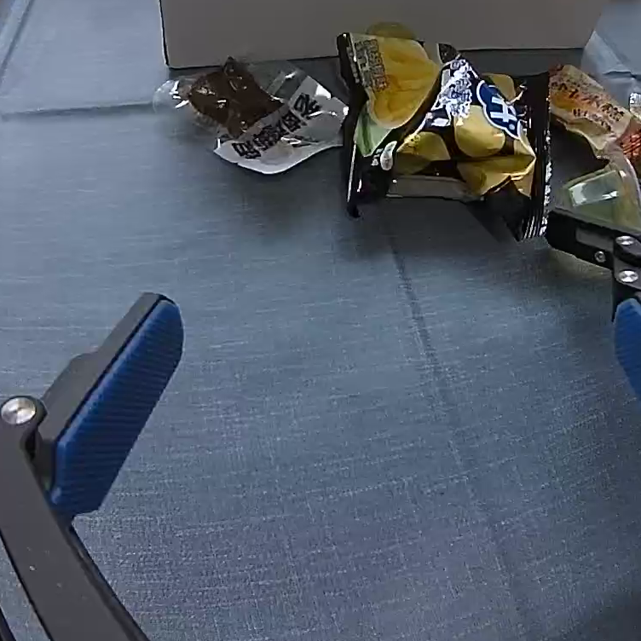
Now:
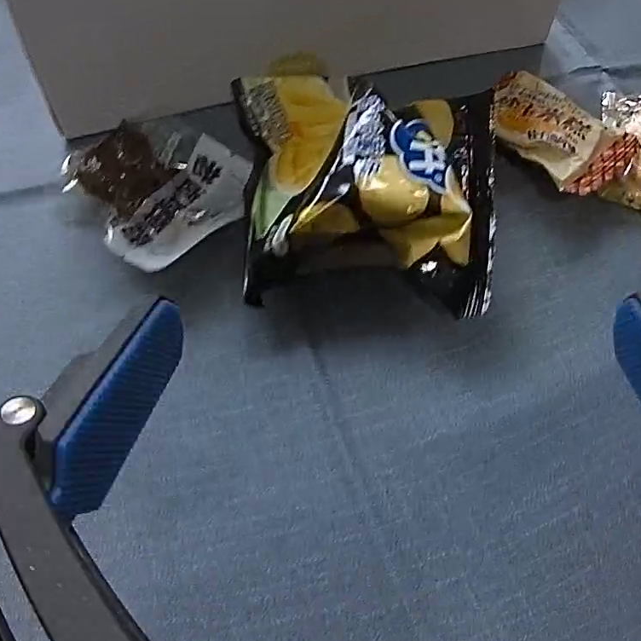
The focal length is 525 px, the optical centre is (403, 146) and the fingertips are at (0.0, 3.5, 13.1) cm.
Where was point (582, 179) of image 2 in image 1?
[614, 152]
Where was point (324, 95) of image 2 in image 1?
[420, 56]
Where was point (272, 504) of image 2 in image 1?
[354, 384]
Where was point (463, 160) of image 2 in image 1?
[528, 119]
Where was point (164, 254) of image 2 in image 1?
[276, 164]
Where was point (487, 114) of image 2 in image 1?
[546, 89]
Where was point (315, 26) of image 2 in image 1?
[401, 6]
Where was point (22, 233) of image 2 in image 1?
[124, 141]
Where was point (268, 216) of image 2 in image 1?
[371, 141]
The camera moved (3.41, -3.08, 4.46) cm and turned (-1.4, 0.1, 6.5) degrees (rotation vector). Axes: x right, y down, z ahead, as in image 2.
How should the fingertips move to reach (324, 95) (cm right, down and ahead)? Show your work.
Same point in image 1: (420, 56)
Lens distortion: small
Without the rotation = (420, 56) rotated by (1.4, -0.1, -6.5) degrees = (408, 41)
Shift in x = 408 - 324 = 84 px
Pixels from centre = 408 - 403 = 5 px
Depth = (focal length * move right - pixels from centre * move ahead) / shift = (525 * 3.41 - 5 * 4.46) / 84 = (1790.25 - 22.3) / 84 = 1767.95 / 84 = 21.0 cm
Right of the camera = (x - centre x) * depth / focal length = (324 - 403) * 21.0 / 525 = -3.2 cm
Down from the camera = (y - centre y) * depth / focal length = (95 - 146) * 21.0 / 525 = -2.0 cm
Offset = (right, down, depth) - fingertips = (-3.2, -2.0, 21.0) - (0.0, 3.5, 13.1) = (-3.2, -5.5, 7.9) cm
Between the fingers? no
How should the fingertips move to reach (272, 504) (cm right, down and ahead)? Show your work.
Same point in image 1: (354, 384)
Lens distortion: too large to triangulate
Depth ~ 13.7 cm
Right of the camera ~ -4.2 cm
Down from the camera ~ 11.6 cm
Offset = (right, down, depth) - fingertips = (-4.2, 11.6, 13.7) - (0.0, 3.5, 13.1) = (-4.2, 8.1, 0.6) cm
Between the fingers? no
